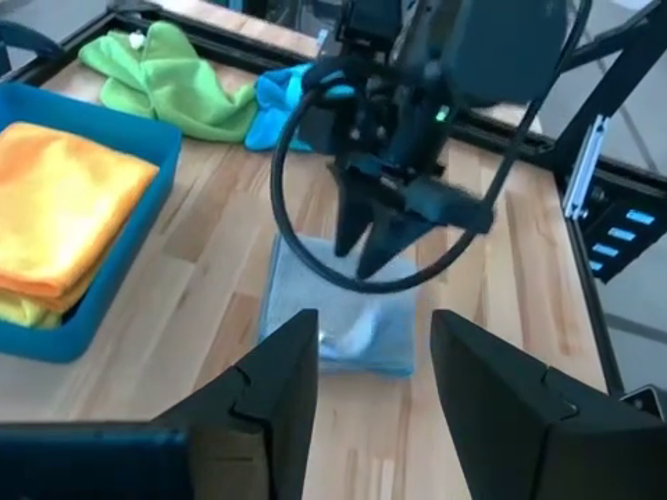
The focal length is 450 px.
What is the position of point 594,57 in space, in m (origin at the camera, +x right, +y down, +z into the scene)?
(0.351, -0.259, 0.597)

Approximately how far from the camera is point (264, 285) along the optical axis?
1.470ft

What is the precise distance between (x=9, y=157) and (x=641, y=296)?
2.18 metres

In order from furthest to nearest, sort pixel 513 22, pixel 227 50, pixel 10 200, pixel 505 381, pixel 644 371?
pixel 644 371 → pixel 227 50 → pixel 10 200 → pixel 513 22 → pixel 505 381

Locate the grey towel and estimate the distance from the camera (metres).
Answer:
(338, 320), 0.431 metres

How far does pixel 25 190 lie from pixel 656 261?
2442 mm

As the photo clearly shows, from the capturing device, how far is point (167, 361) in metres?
0.37

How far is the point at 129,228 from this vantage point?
38.9 centimetres

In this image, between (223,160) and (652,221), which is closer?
(223,160)

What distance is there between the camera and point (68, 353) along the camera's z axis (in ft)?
1.13

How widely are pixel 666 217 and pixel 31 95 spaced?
907mm

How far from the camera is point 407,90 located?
0.912 ft

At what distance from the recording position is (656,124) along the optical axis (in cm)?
286.5

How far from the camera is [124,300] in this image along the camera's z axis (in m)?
0.40

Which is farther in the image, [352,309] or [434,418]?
[352,309]

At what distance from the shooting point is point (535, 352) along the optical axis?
0.47 metres

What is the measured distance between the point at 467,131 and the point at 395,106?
468 millimetres

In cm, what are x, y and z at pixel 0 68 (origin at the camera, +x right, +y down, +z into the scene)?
(-42.6, -23.2, 57.9)
